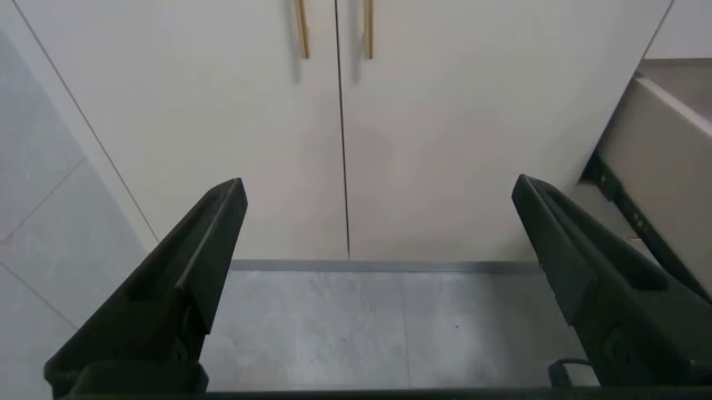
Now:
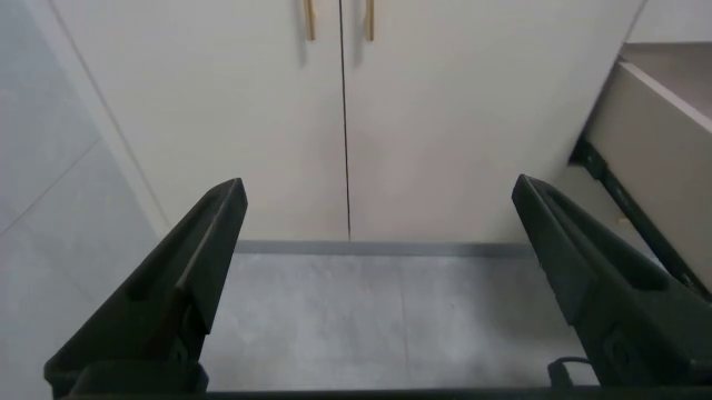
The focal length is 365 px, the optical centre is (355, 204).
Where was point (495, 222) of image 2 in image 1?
[501, 238]
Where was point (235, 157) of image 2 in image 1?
[227, 176]
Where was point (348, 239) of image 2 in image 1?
[347, 255]
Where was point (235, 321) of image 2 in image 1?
[230, 343]
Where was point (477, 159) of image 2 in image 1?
[483, 177]
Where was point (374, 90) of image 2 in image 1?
[373, 108]
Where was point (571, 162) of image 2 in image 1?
[582, 180]
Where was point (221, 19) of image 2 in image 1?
[209, 35]
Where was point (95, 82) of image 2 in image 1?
[77, 101]
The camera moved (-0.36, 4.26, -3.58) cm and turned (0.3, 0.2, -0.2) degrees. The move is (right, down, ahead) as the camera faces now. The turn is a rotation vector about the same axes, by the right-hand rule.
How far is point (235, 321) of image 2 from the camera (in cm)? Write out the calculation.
Same point in image 1: (230, 343)
Lens distortion: small
Corrected for the turn = (230, 343) rotated by (-0.3, -0.2, 0.2) degrees = (228, 345)
Parallax in y = 345 − 321 = 24 px
Pixels from centre = 345 − 204 = 141 px
Depth = (focal length × move down − pixels from centre × move ahead) ÷ parallax = (365 × 4.26 − 141 × (-3.58)) ÷ 24 = (1554.9 − (-504.78)) ÷ 24 = 2059.68 ÷ 24 = 85.8 cm
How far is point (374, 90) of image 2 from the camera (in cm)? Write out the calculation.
Same point in image 1: (373, 108)
Lens distortion: small
Corrected for the turn = (373, 108) rotated by (-0.3, -0.2, 0.2) degrees = (372, 110)
Parallax in y = 110 − 90 = 20 px
Pixels from centre = 110 − 204 = -94 px
Depth = (focal length × move down − pixels from centre × move ahead) ÷ parallax = (365 × 4.26 − (-94) × (-3.58)) ÷ 20 = (1554.9 − 336.52) ÷ 20 = 1218.38 ÷ 20 = 60.9 cm
